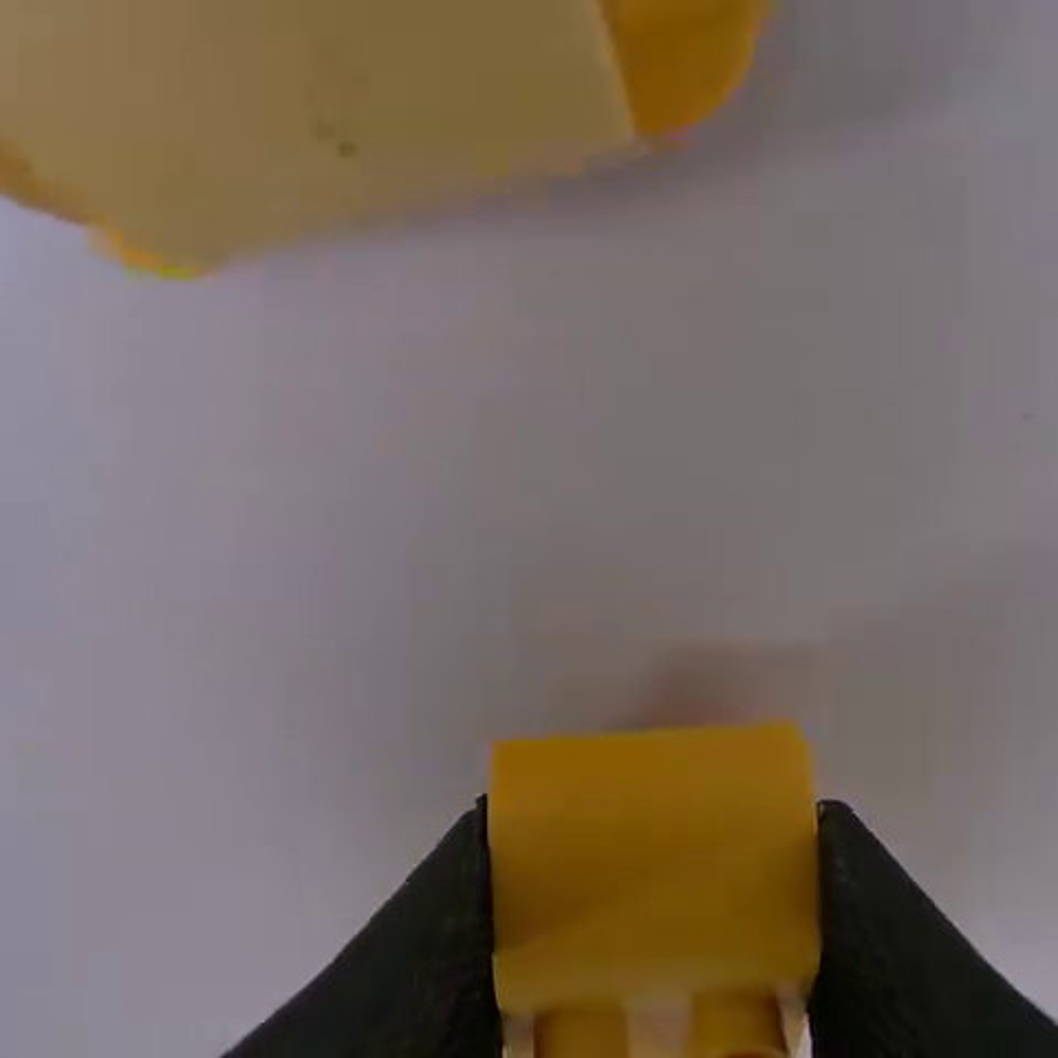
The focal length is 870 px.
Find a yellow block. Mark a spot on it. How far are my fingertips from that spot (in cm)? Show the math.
Where the fingertips would meet: pixel (661, 856), depth ≈ 9.5 cm
Yellow block: pixel (655, 860), depth ≈ 8.3 cm
Ahead = object depth − fingertip depth = 8.3 − 9.5 = -1.2 cm
Right of the fingertips ≈ -0.1 cm
Down from the fingertips ≈ -0.4 cm
Total distance = √(ahead² + right² + down²) = √((-1.2)² + (-0.1)² + (-0.4)²) = 1.3 cm
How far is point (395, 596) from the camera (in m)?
0.097
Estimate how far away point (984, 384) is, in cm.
8.6
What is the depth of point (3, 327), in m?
0.084
